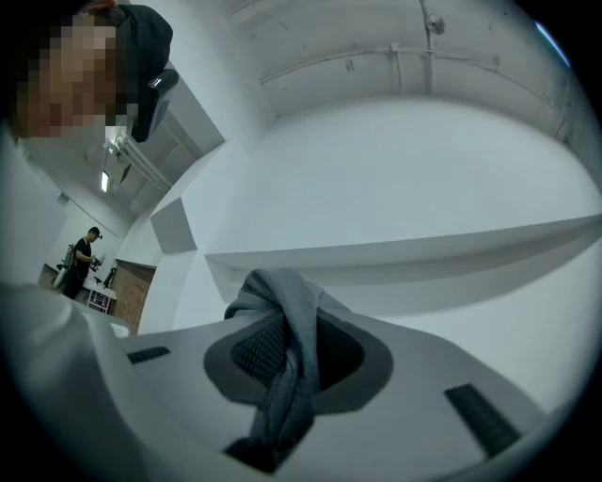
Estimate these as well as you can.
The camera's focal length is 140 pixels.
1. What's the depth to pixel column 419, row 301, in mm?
297 mm
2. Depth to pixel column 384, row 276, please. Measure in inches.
14.5 in
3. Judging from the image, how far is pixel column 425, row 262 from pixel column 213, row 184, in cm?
81.2 cm
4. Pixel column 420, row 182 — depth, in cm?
30.3 cm
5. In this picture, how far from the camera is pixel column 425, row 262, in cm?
33.4 cm
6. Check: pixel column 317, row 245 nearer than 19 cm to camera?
Nope
